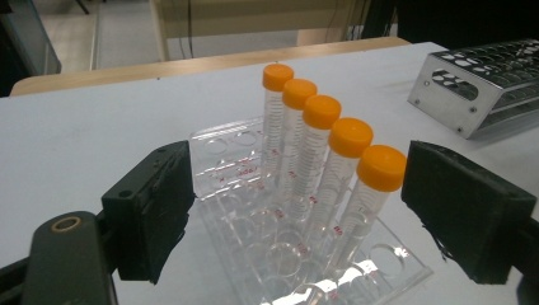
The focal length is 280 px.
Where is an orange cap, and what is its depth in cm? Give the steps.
Location: (383, 163)
Opposite edges: (374, 189), (390, 147)
Size in the image = √((390 - 374)² + (189 - 147)²) = 45 px
True size ≈ 2.1 cm
Distance = focal length × true size / size in the image = 280 × 2.1 / 45 = 13.1 cm
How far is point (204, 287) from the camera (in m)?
0.191
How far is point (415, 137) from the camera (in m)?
0.345
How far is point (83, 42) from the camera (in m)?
2.160
